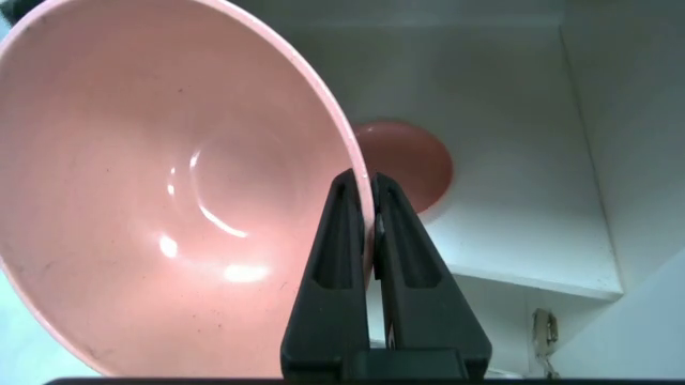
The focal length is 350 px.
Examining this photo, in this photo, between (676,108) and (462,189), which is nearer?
(676,108)

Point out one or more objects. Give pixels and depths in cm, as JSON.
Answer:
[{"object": "bowl", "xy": [171, 203], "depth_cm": 17.1}]

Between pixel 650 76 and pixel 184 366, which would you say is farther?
pixel 650 76

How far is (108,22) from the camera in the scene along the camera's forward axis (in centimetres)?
11.2

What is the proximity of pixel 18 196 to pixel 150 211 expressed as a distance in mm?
48

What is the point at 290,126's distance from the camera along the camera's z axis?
148 mm

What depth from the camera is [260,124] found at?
0.16 meters

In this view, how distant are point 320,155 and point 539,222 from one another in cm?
28.2

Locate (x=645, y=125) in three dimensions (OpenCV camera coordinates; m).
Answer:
(0.248, -0.057, 0.279)

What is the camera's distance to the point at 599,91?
1.215 ft

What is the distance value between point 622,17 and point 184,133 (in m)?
0.43

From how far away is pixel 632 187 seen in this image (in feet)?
0.94

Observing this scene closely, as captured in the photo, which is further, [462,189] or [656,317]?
[462,189]

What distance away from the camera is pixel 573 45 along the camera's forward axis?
464 millimetres

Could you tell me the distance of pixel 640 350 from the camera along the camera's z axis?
258 mm

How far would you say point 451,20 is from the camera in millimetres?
576

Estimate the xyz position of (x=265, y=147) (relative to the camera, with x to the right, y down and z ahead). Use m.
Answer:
(-0.036, -0.022, 0.161)

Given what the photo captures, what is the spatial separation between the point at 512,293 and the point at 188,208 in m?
0.53
